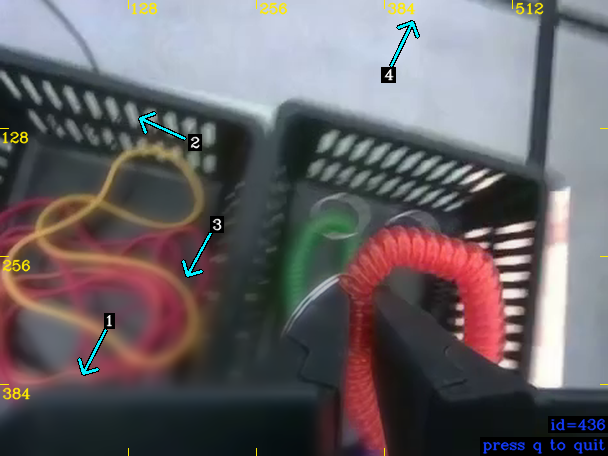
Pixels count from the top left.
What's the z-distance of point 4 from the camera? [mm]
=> 1089 millimeters
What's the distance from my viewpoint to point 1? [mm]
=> 169 millimeters
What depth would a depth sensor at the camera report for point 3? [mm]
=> 181 millimeters
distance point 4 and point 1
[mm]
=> 1163 millimeters
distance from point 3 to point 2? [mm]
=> 67 millimeters
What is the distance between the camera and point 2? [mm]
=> 154 millimeters
